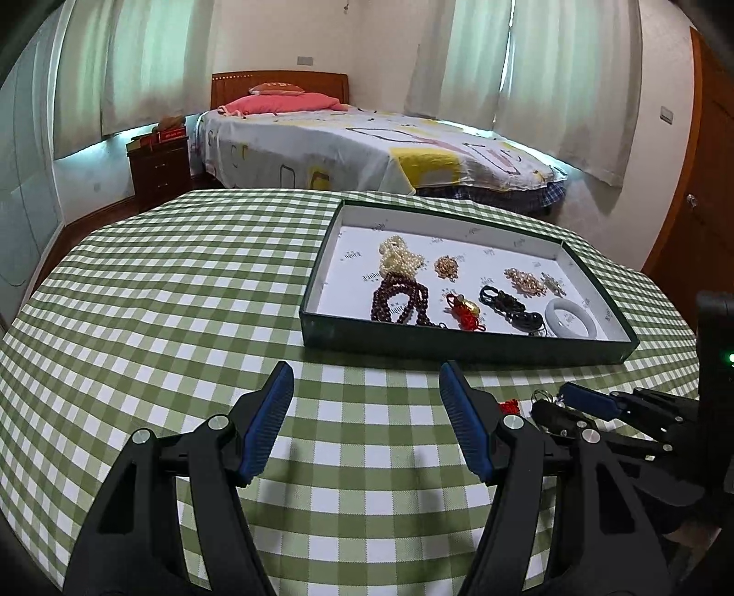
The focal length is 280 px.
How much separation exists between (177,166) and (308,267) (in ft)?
6.441

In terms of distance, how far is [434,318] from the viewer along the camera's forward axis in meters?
0.237

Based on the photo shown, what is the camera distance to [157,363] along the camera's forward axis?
0.546ft

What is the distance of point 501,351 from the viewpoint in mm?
192

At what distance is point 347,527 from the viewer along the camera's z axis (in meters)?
0.109

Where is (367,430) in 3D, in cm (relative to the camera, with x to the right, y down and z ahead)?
(0.0, 8.1, 15.7)

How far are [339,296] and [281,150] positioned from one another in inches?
28.74

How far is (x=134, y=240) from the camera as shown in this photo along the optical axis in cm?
29.8

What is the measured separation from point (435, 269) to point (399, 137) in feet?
1.835

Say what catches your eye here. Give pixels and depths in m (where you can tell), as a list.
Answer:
- bed (367, 147): 0.533 m
- green-and-white checked cloth (161, 298): 0.219 m
- dark nightstand (158, 168): 1.398 m
- wooden door (707, 174)
- tray (459, 346): 0.189 m

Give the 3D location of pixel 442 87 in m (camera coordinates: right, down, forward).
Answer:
(0.532, -1.477, 1.550)

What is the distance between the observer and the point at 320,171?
663 millimetres

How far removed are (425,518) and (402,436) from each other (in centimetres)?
5.4

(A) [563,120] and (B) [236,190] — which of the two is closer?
(B) [236,190]

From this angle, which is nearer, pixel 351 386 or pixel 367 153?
pixel 351 386

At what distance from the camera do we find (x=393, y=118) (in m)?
1.529

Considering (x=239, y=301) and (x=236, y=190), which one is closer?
(x=239, y=301)

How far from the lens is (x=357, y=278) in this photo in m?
0.270
